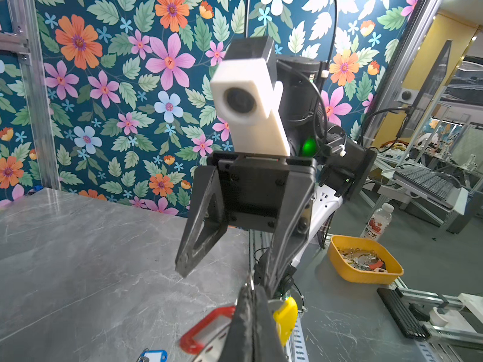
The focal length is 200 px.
> Stitching this image onto the left end of a panorama, would the bottle located at (x=381, y=217) sit nearer the stitch line than the far edge? Answer in JSON.
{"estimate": "yes"}
> Which direction, right or left, would you tug the yellow plastic bowl located at (x=341, y=242) to get it nearer the middle of the image? Answer in JSON.
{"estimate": "left"}
> If someone blew on the bottle located at (x=381, y=217) from the side facing away from the middle of the photo, which way would it drift in the image, left or right? Answer in JSON.
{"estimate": "left"}
